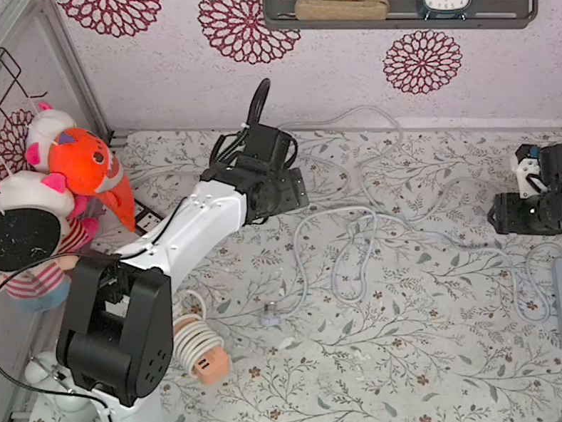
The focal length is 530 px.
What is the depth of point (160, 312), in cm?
49.4
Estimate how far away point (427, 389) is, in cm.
86.7
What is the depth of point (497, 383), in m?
0.875
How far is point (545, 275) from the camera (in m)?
0.998
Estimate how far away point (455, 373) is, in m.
0.884
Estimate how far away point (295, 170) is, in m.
0.885
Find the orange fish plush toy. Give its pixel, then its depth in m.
(85, 165), 0.906 m
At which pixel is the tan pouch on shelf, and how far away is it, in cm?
(308, 6), 89.6 cm
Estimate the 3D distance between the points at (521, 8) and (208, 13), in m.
0.593
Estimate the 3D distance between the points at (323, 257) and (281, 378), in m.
0.242
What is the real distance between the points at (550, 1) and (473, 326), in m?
0.641
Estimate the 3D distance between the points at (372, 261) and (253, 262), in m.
0.229
